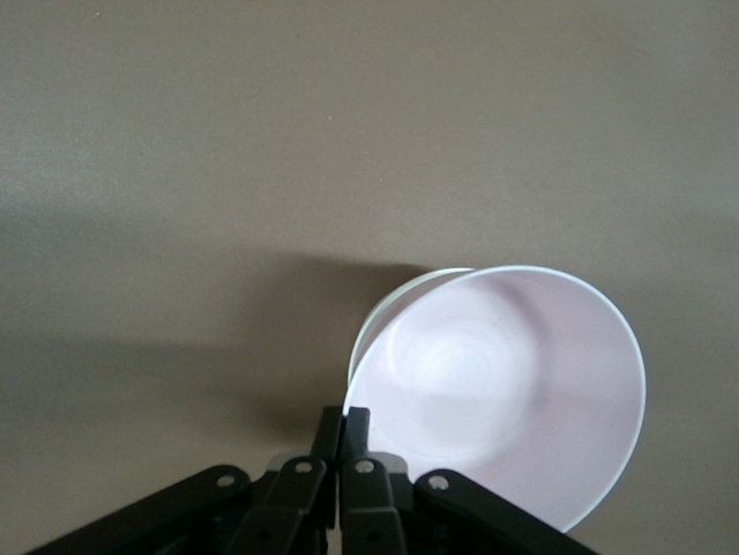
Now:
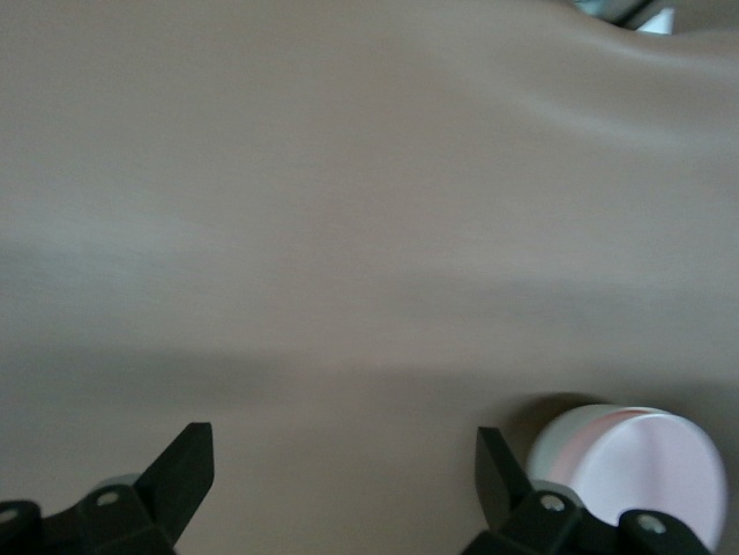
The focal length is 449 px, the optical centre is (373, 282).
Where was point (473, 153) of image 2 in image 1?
out of view
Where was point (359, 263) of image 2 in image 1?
[139, 66]
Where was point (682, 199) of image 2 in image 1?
[558, 45]
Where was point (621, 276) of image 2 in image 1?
[479, 128]
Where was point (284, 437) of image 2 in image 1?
[25, 287]
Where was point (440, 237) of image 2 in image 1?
[252, 47]
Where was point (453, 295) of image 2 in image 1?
[265, 124]
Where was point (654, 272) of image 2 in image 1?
[517, 127]
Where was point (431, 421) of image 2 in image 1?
[228, 280]
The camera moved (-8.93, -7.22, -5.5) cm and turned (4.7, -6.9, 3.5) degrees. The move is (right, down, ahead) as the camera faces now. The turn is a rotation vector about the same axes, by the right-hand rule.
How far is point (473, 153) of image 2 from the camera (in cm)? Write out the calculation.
Match in image 1: out of view, so can't triangulate
Estimated depth ≈ 31.5 cm
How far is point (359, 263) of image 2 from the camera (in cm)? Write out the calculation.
Match in image 1: (139, 66)
Lens distortion: small
With the camera's turn undone = (139, 66) rotated by (-4.7, 6.9, -3.5) degrees = (200, 131)
Disparity in x = 200 − 359 = -159 px
Pixels from centre = 200 − 373 = -173 px
Depth = (focal length × move right − pixels from centre × move ahead) ÷ disparity = (449 × (-8.93) − (-173) × (-5.5)) ÷ (-159) = (-4009.57 − 951.5) ÷ (-159) = -4961.07 ÷ (-159) = 31.2 cm
